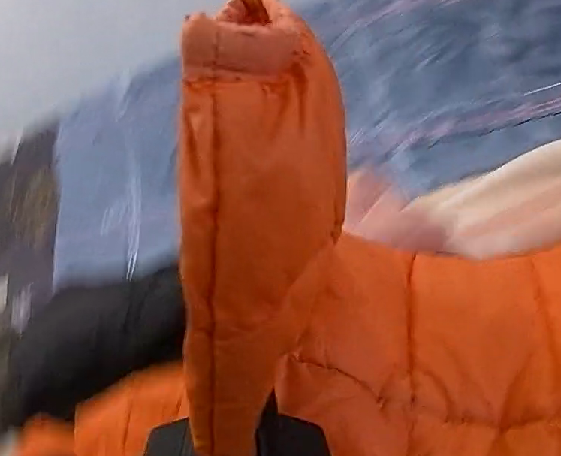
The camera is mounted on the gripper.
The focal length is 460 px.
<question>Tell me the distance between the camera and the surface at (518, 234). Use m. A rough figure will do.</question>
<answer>0.51 m</answer>
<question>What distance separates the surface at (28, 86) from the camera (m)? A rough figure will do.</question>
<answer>1.26 m</answer>
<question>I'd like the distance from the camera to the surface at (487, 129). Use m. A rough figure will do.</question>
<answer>0.88 m</answer>
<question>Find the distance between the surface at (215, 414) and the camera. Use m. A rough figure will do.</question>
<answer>0.07 m</answer>
